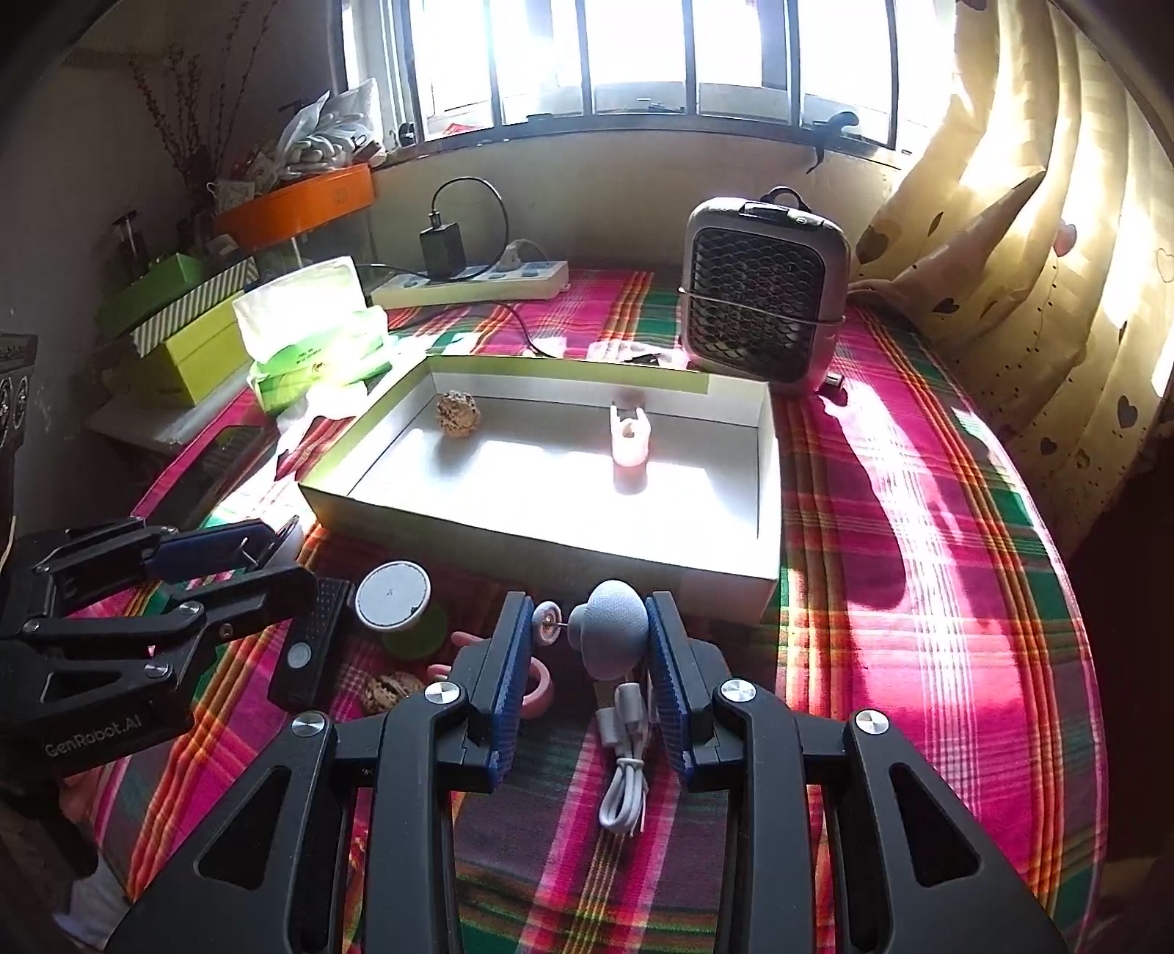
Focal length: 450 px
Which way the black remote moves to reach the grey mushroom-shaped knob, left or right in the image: right.
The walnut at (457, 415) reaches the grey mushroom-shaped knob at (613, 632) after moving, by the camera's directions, 9 cm to the right, 8 cm down and 17 cm back.
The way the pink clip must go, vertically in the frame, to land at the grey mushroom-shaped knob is down.
